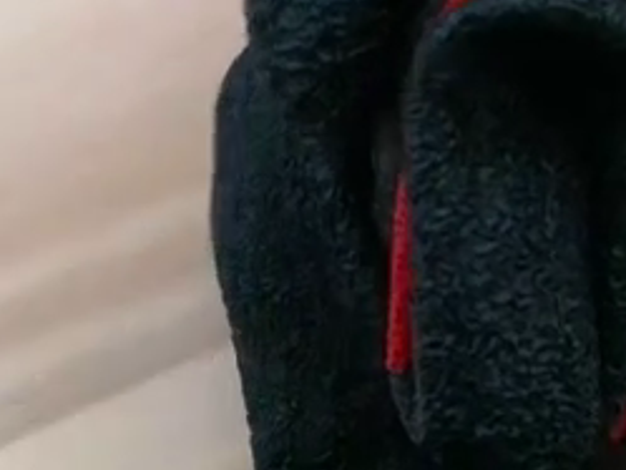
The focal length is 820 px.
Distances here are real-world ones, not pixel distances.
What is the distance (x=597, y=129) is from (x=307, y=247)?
3.2 cm

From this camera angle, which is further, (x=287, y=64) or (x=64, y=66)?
(x=64, y=66)

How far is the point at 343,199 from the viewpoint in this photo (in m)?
0.087

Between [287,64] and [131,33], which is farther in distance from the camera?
[131,33]

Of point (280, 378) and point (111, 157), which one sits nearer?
point (280, 378)

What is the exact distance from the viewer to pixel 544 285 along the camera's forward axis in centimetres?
7.5

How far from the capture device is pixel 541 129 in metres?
0.077

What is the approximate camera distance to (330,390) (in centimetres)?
9.1

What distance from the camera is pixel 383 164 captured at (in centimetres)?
8.7

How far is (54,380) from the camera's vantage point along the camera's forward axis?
0.137 metres

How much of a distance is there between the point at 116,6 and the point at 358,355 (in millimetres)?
82

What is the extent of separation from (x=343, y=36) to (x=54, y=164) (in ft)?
0.239

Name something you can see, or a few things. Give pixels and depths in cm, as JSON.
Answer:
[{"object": "glove", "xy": [488, 227], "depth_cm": 7.5}]

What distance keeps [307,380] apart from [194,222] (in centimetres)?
5.5

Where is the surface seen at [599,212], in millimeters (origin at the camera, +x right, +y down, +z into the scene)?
(29, -2, 78)

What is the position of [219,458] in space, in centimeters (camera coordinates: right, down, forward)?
(-1.5, 3.7, 13.6)

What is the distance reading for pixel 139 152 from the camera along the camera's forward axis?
141 millimetres

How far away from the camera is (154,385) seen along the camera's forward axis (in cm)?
13.7
